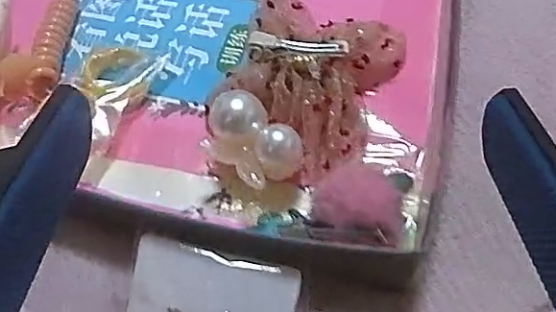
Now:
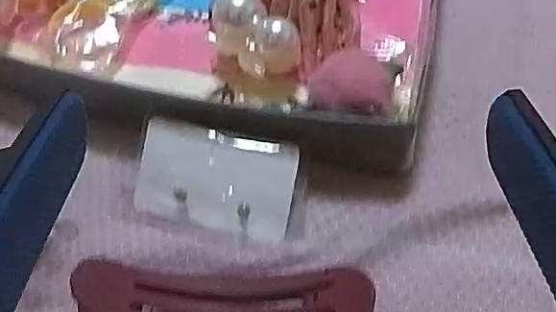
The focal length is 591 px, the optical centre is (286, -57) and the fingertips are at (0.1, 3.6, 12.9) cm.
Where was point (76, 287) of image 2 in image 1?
out of view
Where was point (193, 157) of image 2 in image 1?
[188, 277]
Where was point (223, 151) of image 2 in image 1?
[220, 271]
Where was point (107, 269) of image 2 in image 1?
out of view
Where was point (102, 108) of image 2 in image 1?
[91, 215]
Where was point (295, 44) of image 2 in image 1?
[297, 152]
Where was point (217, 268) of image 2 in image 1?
out of view
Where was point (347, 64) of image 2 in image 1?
[353, 181]
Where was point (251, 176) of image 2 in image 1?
[249, 297]
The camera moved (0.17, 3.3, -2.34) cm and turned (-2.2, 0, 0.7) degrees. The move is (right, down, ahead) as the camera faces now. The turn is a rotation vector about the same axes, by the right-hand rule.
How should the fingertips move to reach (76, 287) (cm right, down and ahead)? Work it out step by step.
In image 1: out of view, so can't triangulate
Depth by eye ≈ 16.9 cm
Right of the camera ≈ -7.3 cm
Down from the camera ≈ 11.9 cm
From the fingertips = (right, down, depth) − fingertips = (-7.3, 11.9, 16.9) − (0.1, 3.6, 12.9) = (-7.4, 8.3, 4.0) cm
Between the fingers? no
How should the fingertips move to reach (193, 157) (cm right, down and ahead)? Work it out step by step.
In image 1: (188, 277)
Lens distortion: too large to triangulate
Depth by eye ≈ 22.4 cm
Right of the camera ≈ -3.7 cm
Down from the camera ≈ 8.6 cm
From the fingertips = (right, down, depth) − fingertips = (-3.7, 8.6, 22.4) − (0.1, 3.6, 12.9) = (-3.8, 5.0, 9.5) cm
Between the fingers? no
